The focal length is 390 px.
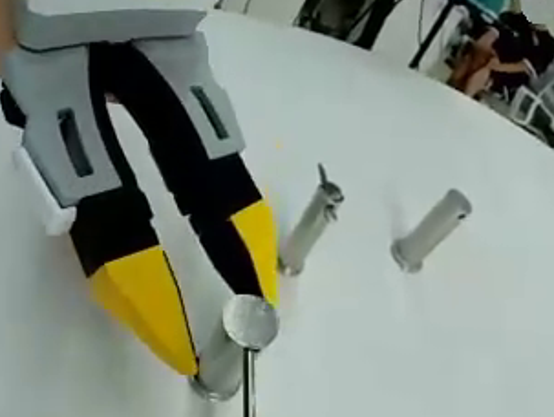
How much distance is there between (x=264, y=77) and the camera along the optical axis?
14.60 inches

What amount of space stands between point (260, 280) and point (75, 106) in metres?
0.090

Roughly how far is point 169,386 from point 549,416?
11.37 inches

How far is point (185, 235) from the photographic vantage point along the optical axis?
0.214 metres

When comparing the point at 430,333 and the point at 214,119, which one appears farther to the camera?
the point at 430,333

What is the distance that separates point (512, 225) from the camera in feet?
1.203

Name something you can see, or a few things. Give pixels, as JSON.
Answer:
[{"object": "cotter pin", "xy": [247, 414]}]

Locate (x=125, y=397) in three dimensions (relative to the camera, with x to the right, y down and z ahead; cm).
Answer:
(-6.6, 8.1, 14.4)

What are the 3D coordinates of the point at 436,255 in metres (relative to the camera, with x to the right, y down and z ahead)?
(0.122, 0.030, 0.279)

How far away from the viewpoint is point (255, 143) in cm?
29.1

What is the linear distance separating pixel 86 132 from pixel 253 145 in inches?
7.13

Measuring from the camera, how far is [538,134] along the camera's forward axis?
9.657ft

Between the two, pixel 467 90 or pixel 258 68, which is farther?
pixel 467 90

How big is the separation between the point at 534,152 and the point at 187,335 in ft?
2.312

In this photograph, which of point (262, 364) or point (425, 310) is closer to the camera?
point (262, 364)

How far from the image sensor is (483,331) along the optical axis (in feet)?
0.808

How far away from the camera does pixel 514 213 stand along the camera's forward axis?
388 millimetres

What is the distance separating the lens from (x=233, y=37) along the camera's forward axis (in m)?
0.423
